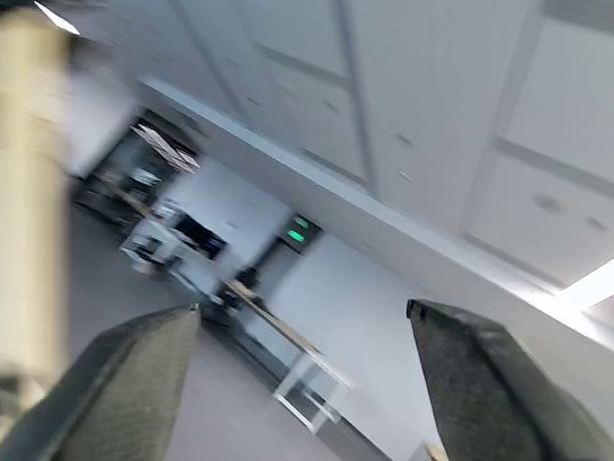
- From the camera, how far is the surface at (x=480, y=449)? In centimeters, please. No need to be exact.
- 6 centimeters
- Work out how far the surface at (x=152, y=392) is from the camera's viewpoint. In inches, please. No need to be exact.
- 3 inches
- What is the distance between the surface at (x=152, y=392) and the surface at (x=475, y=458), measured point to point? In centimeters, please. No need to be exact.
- 7 centimeters
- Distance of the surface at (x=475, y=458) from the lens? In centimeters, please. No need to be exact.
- 6 centimeters
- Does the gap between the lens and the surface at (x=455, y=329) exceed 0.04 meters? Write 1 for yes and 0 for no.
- 1
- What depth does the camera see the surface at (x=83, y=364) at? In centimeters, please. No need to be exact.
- 6 centimeters
